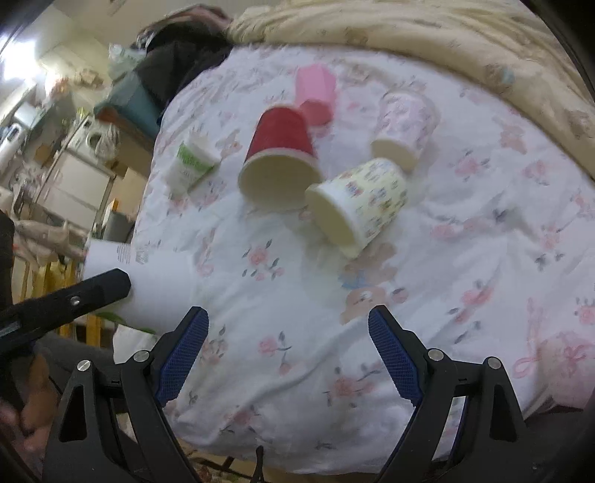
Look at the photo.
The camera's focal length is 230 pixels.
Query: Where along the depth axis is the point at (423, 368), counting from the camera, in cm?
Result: 6.2 cm
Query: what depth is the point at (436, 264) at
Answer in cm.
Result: 16.8 cm
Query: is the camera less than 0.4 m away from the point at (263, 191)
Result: yep
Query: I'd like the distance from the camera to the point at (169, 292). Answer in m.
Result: 0.135 m
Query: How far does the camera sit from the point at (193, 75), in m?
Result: 0.617 m
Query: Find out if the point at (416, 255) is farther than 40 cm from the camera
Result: nope
